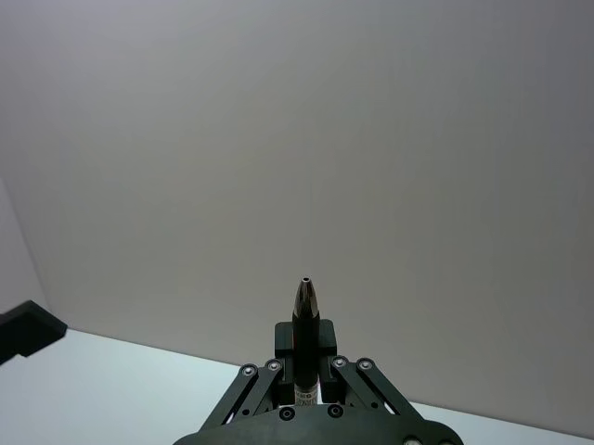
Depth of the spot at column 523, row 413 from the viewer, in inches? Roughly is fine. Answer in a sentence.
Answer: The scene depth at the spot at column 523, row 413 is 16 in.
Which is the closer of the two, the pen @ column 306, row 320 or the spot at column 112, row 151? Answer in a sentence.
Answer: In this photo, of the pen @ column 306, row 320 and the spot at column 112, row 151, the one closer to the camera is the pen @ column 306, row 320.
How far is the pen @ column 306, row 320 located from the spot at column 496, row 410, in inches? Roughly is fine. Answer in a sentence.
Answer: The vector from the pen @ column 306, row 320 to the spot at column 496, row 410 has a length of 16 in.
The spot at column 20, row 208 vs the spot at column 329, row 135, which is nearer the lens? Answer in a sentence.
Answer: Depth-wise, of the spot at column 20, row 208 and the spot at column 329, row 135, the nearer is the spot at column 329, row 135.
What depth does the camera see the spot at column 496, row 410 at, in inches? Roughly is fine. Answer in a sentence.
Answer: Seen from the camera, the spot at column 496, row 410 lies at a depth of 17 in.
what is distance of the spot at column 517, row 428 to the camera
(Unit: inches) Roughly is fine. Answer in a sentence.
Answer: The spot at column 517, row 428 sits 16 in from the camera.
